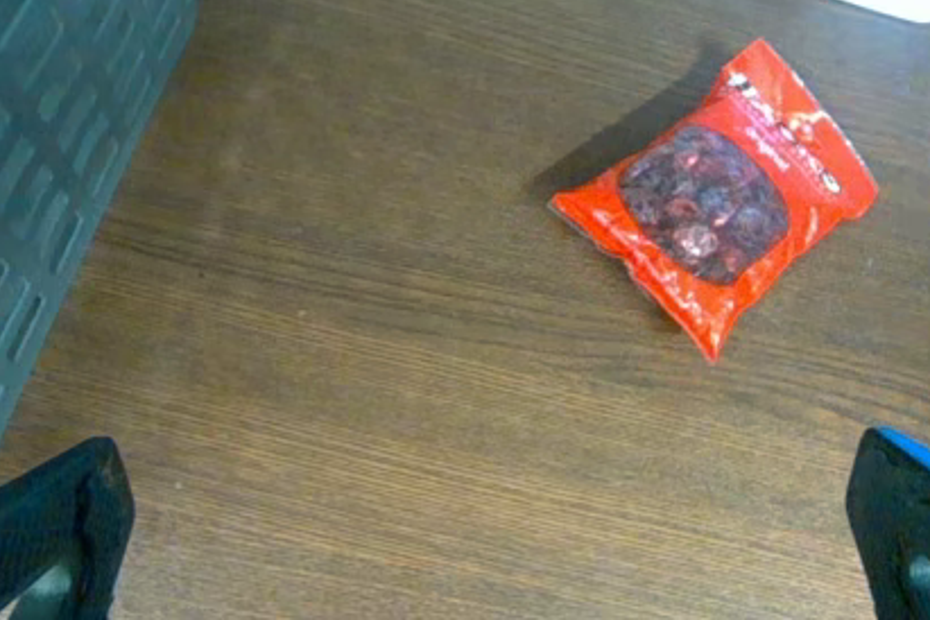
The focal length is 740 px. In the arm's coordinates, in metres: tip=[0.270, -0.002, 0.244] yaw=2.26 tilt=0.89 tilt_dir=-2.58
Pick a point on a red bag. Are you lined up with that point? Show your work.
Red bag: at (711, 209)
Spot straight below the gripper: (406, 525)
Error right in the image ~ 0.149 m
Error up in the image ~ 0.152 m
Image right, in the arm's axes = (cos(yaw), sin(yaw)) = (cos(2.26), sin(2.26)) = (-0.636, 0.772)
Image up, in the arm's axes = (-sin(yaw), cos(yaw)) = (-0.772, -0.636)
Move = error right * image right + error up * image up = 0.149 * (-0.636, 0.772) + 0.152 * (-0.772, -0.636) = (-0.212, 0.018) m
New position = tip + move = (0.270, -0.002) + (-0.212, 0.018) = (0.058, 0.016) m
Distance to move = sqrt((-0.212)**2 + 0.018**2) = 0.213 m
Lined up (within 0.02 m)? 0.213 >= 0.02, so no
